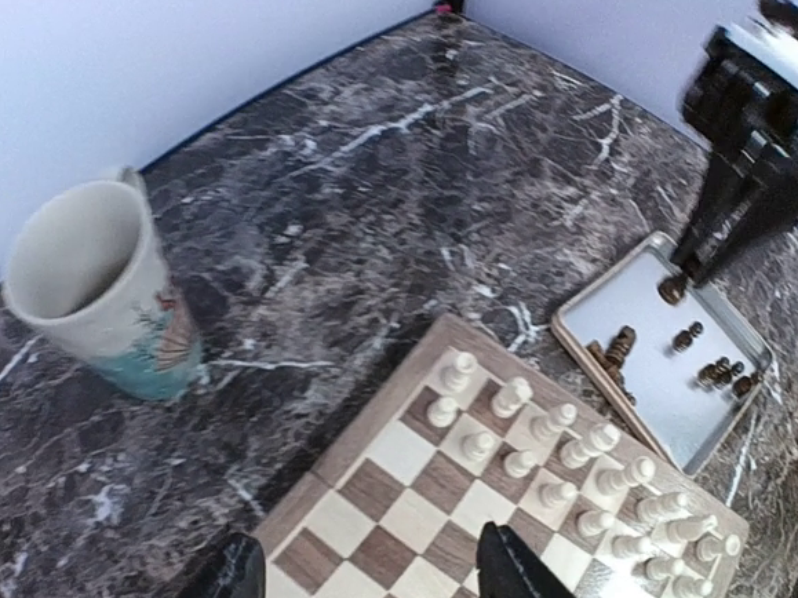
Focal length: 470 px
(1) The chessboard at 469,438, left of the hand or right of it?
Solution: right
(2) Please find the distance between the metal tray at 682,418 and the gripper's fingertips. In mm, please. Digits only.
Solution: 327
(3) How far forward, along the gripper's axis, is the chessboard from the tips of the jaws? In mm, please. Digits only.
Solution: 154
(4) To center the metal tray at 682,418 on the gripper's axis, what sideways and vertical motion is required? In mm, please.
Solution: right: 248, down: 118
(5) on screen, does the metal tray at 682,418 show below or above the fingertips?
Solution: above
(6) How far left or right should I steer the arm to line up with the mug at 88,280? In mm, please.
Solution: left: 182
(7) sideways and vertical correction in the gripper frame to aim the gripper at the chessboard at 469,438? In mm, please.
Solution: right: 62, down: 99
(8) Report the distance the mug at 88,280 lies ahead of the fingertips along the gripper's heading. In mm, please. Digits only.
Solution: 194
